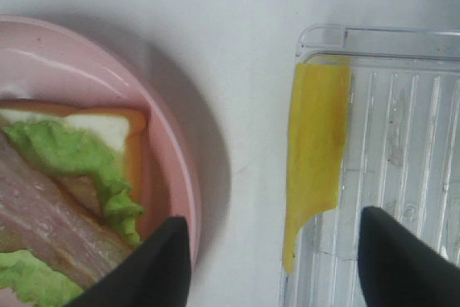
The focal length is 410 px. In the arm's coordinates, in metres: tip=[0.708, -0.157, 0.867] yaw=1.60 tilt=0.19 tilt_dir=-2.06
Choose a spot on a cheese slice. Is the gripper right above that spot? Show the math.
Cheese slice: at (320, 90)
Where the gripper would land: (285, 175)
Error right in the image: about 0.012 m
Error up in the image: about 0.032 m
Image right, in the arm's axes = (cos(yaw), sin(yaw)) = (cos(1.60), sin(1.60)) = (-0.029, 1.000)
Image up, in the arm's axes = (-sin(yaw), cos(yaw)) = (-1.000, -0.029)
Move = error right * image right + error up * image up = 0.012 * (-0.029, 1.000) + 0.032 * (-1.000, -0.029) = (-0.032, 0.011) m
Target = tip + move = (0.708, -0.157) + (-0.032, 0.011) = (0.676, -0.146) m
Length of the move = sqrt((-0.032)^2 + 0.011^2) = 0.034 m
Lined up (within 0.02 m)? 0.034 >= 0.02, so no
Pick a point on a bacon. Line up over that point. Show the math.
Bacon: at (42, 221)
Where the gripper would land: (285, 175)
Error right in the image: about -0.135 m
Error up in the image: about -0.045 m
Image right, in the arm's axes = (cos(yaw), sin(yaw)) = (cos(1.60), sin(1.60)) = (-0.029, 1.000)
Image up, in the arm's axes = (-sin(yaw), cos(yaw)) = (-1.000, -0.029)
Move = error right * image right + error up * image up = -0.135 * (-0.029, 1.000) + (-0.045) * (-1.000, -0.029) = (0.049, -0.134) m
Target = tip + move = (0.708, -0.157) + (0.049, -0.134) = (0.757, -0.291) m
Length of the move = sqrt(0.049^2 + (-0.134)^2) = 0.143 m
Lined up to begin with (within 0.02 m)? 0.143 >= 0.02, so no
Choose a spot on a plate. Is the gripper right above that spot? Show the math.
Plate: at (51, 63)
Where the gripper would land: (285, 175)
Error right in the image: about -0.142 m
Error up in the image: about 0.036 m
Image right, in the arm's axes = (cos(yaw), sin(yaw)) = (cos(1.60), sin(1.60)) = (-0.029, 1.000)
Image up, in the arm's axes = (-sin(yaw), cos(yaw)) = (-1.000, -0.029)
Move = error right * image right + error up * image up = -0.142 * (-0.029, 1.000) + 0.036 * (-1.000, -0.029) = (-0.032, -0.143) m
Target = tip + move = (0.708, -0.157) + (-0.032, -0.143) = (0.676, -0.300) m
Length of the move = sqrt((-0.032)^2 + (-0.143)^2) = 0.147 m
Lined up (within 0.02 m)? 0.147 >= 0.02, so no
